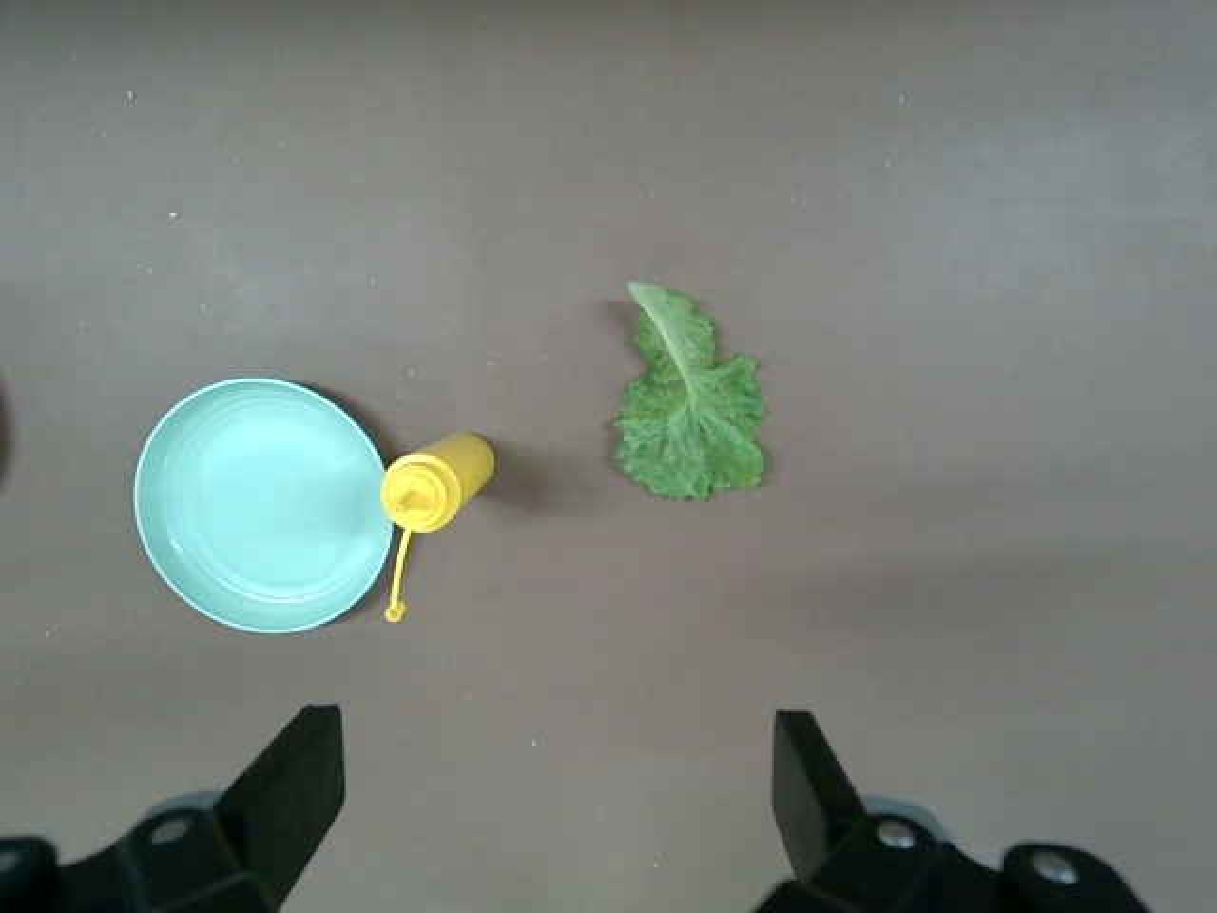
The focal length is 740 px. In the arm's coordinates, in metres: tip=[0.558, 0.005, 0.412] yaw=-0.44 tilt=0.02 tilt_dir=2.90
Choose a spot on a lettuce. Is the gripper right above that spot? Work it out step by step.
Lettuce: at (695, 407)
Where the gripper would land: (605, 472)
Gap right in the image ≈ 0.067 m
Gap up in the image ≈ 0.051 m
Image right, in the arm's axes = (cos(yaw), sin(yaw)) = (cos(-0.44), sin(-0.44)) = (0.905, -0.426)
Image up, in the arm's axes = (-sin(yaw), cos(yaw)) = (0.426, 0.905)
Move = gap right · image right + gap up · image up = 0.067 · (0.905, -0.426) + 0.051 · (0.426, 0.905) = (0.082, 0.018) m
Target = tip + move = (0.558, 0.005) + (0.082, 0.018) = (0.640, 0.023) m
Length of the move = √(0.082² + 0.018²) = 0.084 m
Lined up (within 0.02 m)? 0.084 ≥ 0.02, so no
